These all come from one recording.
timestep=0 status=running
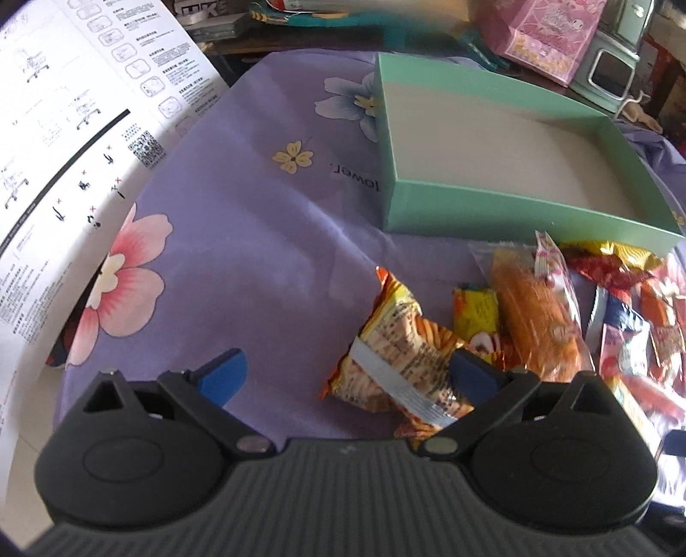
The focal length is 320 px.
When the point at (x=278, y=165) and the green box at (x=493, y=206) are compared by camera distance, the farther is the point at (x=278, y=165).
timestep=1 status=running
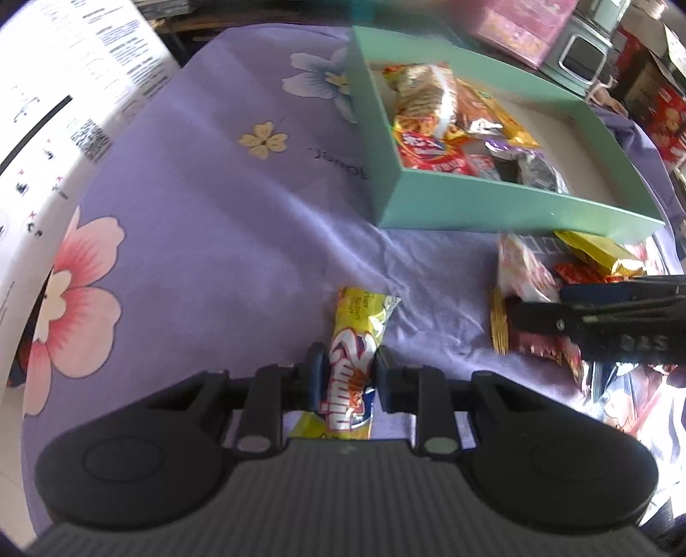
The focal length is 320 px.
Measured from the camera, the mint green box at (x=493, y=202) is twenty centimetres away.
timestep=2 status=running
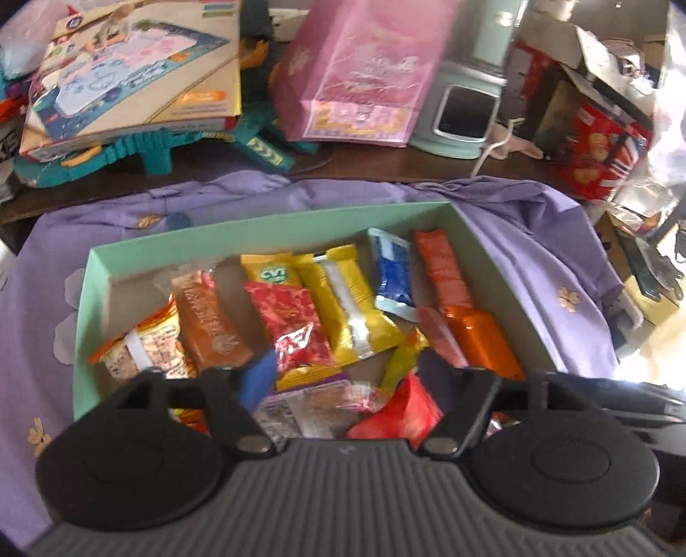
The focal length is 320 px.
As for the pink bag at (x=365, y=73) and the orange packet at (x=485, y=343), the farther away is the pink bag.
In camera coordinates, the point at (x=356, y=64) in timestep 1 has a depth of twenty-six centimetres.
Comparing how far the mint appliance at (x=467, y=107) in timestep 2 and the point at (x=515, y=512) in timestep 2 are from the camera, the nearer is the point at (x=515, y=512) in timestep 2.
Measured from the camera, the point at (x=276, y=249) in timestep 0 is twenty-four centimetres away.
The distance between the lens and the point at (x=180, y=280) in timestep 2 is twenty-six centimetres.
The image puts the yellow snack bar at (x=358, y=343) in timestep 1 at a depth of fifteen centimetres.
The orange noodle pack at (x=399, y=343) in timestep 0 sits fifteen centimetres from the camera.
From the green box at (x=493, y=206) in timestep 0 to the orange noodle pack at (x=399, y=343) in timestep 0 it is fourteen centimetres.
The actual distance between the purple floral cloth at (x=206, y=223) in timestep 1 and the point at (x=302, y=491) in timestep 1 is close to nineteen centimetres.
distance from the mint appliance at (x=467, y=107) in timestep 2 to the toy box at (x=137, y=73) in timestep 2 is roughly fifty centimetres
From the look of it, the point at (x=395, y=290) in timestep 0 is sixteen centimetres from the camera.
